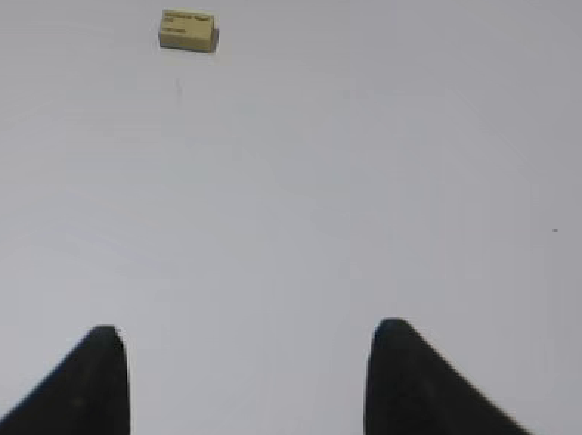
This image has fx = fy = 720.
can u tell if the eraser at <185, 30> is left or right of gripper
left
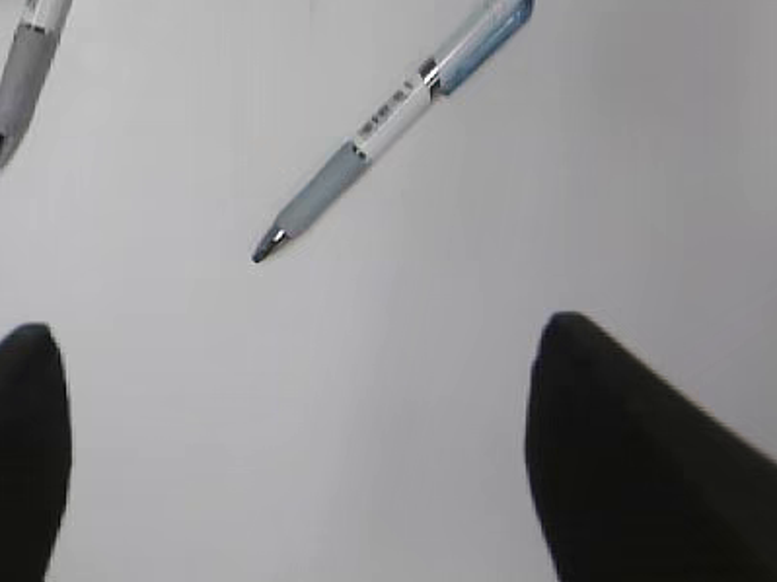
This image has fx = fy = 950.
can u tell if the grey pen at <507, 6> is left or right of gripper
right
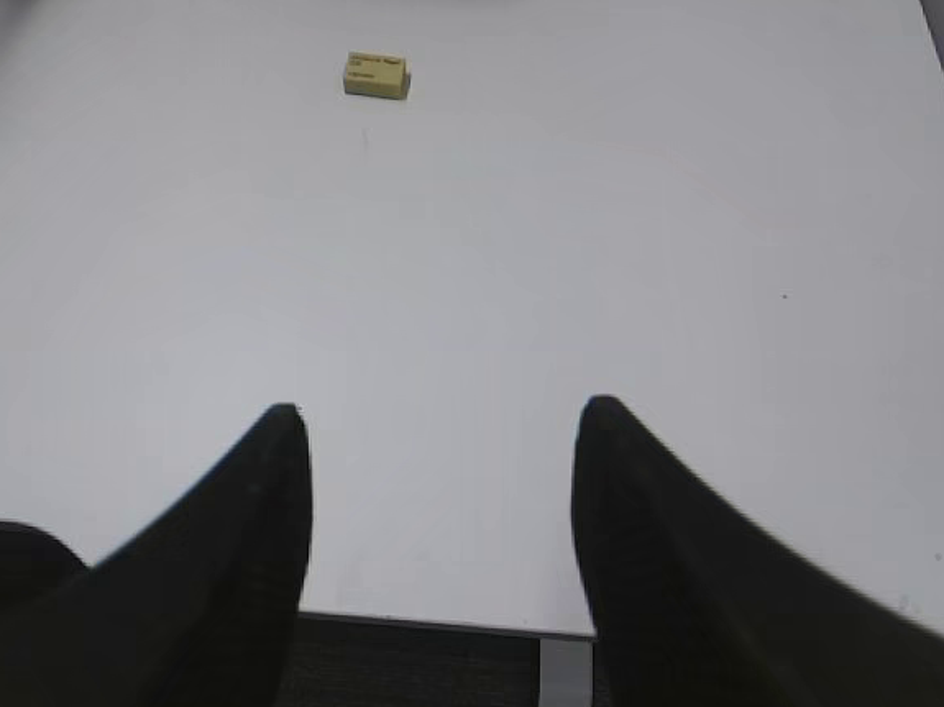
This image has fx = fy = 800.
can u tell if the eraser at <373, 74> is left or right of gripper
left
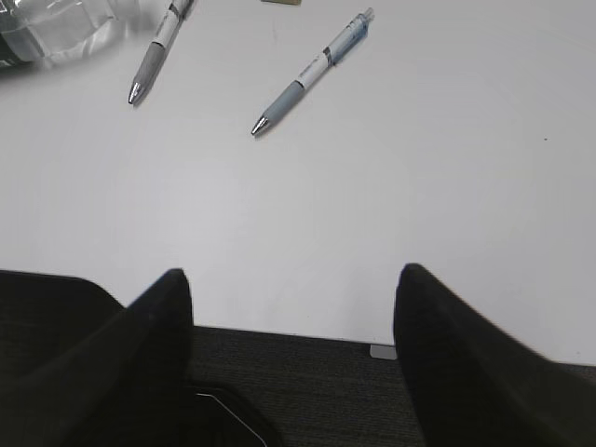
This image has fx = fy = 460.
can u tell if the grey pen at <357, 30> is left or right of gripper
right
